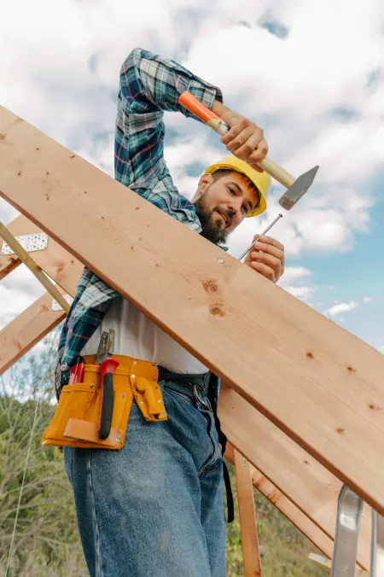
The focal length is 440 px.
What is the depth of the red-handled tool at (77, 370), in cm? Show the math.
Edge pixels: (79, 356), (75, 384)
Real size parallel to the image plane ≈ 5.8 cm
Apparent size = √((79 - 75)² + (384 - 356)²) = 28 px
Distance = focal length × real size / apparent size = 440 × 5.8 / 28 = 91.1 cm
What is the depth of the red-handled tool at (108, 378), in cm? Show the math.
Edge pixels: (104, 332), (107, 438)
Real size parallel to the image plane ≈ 20.5 cm
Apparent size = √((107 - 104)² + (438 - 332)²) = 106 px
Distance = focal length × real size / apparent size = 440 × 20.5 / 106 = 85.1 cm
